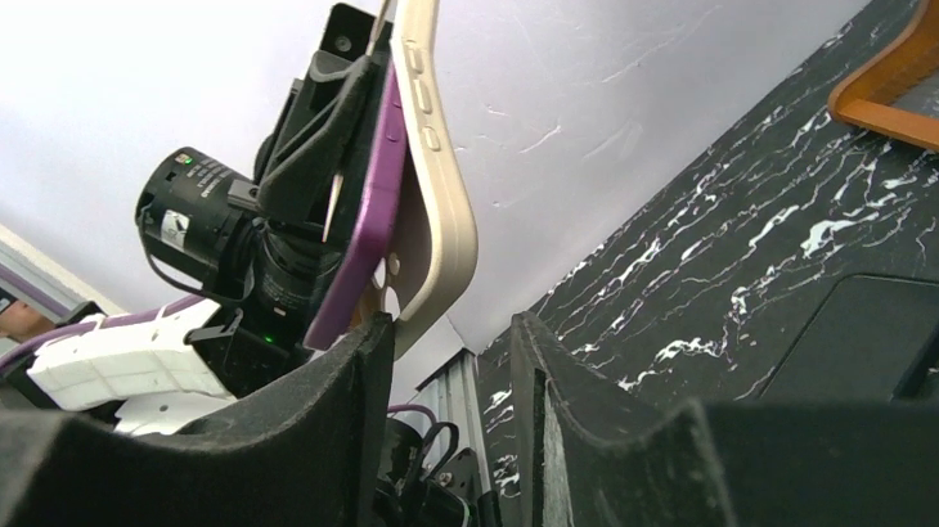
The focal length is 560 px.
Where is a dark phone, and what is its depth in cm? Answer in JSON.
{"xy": [870, 342], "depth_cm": 33.3}
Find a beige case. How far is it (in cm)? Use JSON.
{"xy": [435, 239], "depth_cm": 12.8}
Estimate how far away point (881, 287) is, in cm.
35.3
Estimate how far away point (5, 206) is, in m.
0.652
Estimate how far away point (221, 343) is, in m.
0.350
